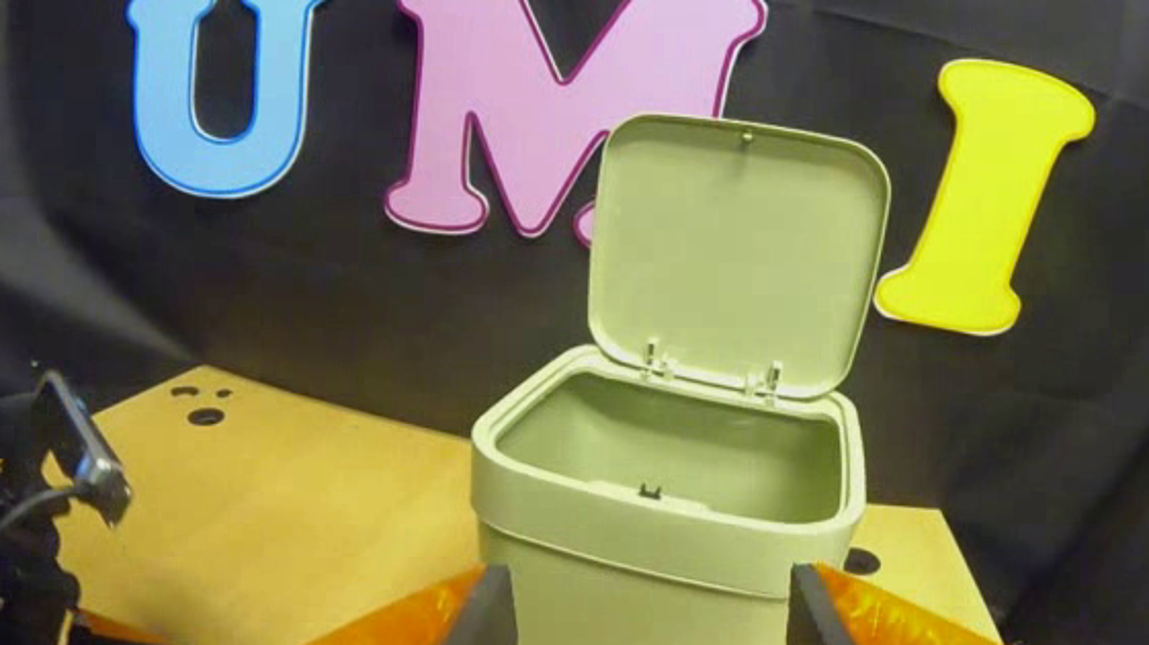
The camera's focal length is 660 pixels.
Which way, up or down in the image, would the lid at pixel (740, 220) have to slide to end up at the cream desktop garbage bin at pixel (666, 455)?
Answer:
down
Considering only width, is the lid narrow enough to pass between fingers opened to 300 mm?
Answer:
Yep.
